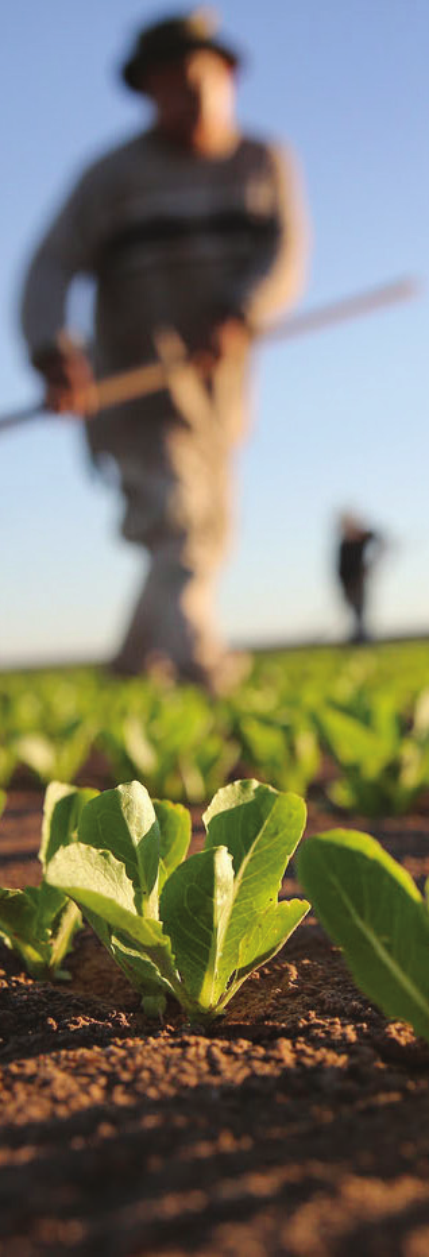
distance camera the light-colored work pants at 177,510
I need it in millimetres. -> 4182 millimetres.
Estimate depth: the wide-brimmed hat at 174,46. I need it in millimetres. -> 4059 millimetres.
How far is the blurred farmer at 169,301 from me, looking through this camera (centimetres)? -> 424.7 centimetres.
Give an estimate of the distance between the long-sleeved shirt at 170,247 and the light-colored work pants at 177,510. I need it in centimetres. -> 71.2 centimetres.
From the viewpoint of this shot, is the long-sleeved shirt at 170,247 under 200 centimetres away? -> No.
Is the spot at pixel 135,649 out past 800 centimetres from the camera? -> No.
